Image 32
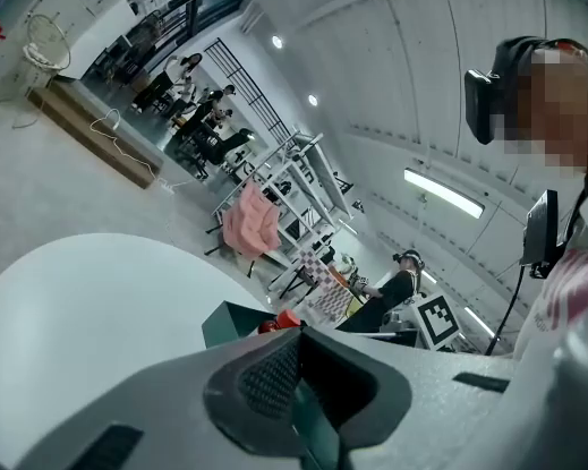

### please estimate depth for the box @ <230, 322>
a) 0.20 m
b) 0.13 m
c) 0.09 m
a) 0.20 m

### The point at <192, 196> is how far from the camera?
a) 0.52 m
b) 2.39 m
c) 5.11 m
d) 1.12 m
b) 2.39 m

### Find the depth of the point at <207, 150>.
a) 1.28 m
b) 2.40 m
b) 2.40 m

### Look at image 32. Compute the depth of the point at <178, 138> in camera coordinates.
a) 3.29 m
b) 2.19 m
a) 3.29 m

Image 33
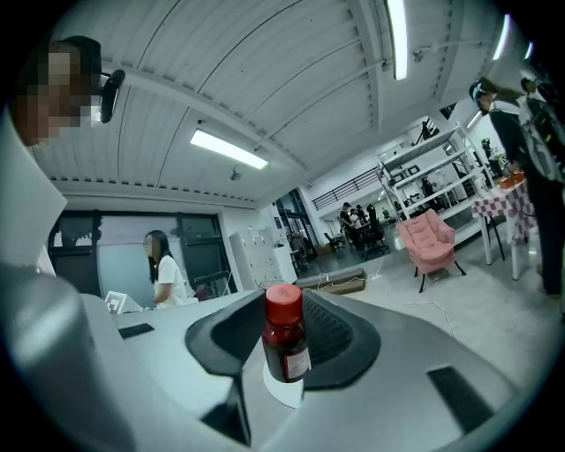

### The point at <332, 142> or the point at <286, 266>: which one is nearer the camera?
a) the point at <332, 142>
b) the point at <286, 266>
a) the point at <332, 142>

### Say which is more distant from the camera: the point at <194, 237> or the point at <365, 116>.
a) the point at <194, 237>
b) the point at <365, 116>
a) the point at <194, 237>

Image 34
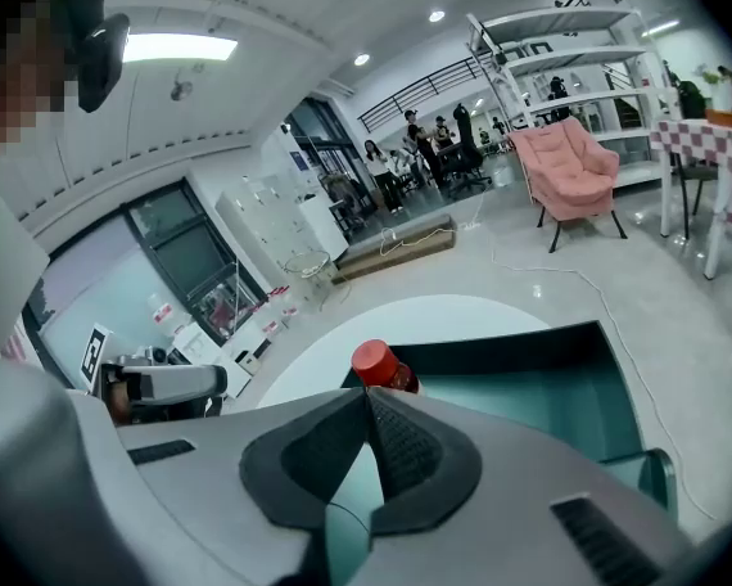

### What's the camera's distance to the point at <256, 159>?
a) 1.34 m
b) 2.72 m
b) 2.72 m

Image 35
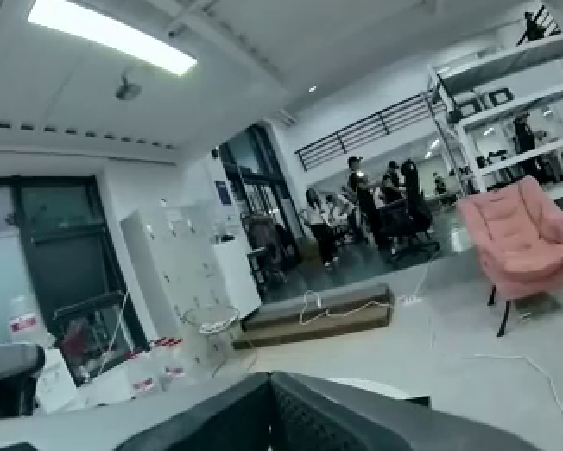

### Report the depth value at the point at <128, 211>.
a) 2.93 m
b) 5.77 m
a) 2.93 m

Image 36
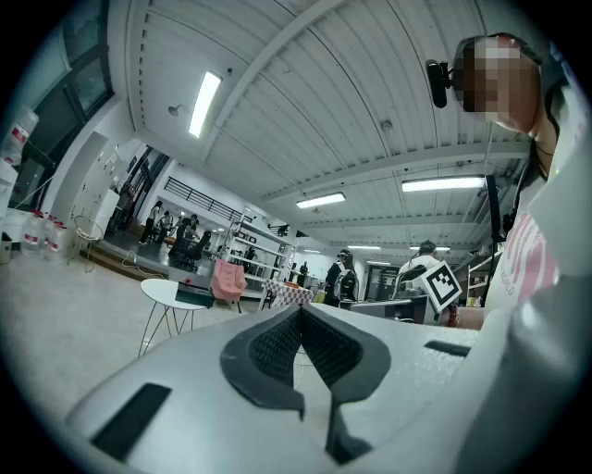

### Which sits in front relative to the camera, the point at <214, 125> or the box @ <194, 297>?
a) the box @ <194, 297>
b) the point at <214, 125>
a) the box @ <194, 297>

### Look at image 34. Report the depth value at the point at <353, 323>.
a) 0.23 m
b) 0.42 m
b) 0.42 m

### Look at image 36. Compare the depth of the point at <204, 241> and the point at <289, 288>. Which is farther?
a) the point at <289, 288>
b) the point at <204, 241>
b) the point at <204, 241>

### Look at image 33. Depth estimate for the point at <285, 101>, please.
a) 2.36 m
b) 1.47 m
b) 1.47 m

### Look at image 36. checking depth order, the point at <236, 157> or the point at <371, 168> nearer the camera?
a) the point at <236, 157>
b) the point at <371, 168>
b) the point at <371, 168>

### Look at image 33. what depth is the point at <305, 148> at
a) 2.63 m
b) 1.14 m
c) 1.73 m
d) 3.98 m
a) 2.63 m

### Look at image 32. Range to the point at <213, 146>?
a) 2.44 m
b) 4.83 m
a) 2.44 m

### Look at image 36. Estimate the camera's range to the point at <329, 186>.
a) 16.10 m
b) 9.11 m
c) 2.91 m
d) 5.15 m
c) 2.91 m

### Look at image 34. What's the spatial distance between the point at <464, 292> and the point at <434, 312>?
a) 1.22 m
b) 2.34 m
a) 1.22 m

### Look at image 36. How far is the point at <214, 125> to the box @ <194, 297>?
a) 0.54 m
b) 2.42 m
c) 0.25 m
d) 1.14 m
b) 2.42 m

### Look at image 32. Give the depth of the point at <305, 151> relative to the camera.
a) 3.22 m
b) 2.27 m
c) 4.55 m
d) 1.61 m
b) 2.27 m

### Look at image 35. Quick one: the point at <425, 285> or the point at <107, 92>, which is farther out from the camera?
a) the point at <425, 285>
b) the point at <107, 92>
a) the point at <425, 285>

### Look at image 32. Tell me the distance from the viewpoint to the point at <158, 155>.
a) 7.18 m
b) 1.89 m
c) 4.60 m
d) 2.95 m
b) 1.89 m

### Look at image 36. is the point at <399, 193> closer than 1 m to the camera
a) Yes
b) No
b) No

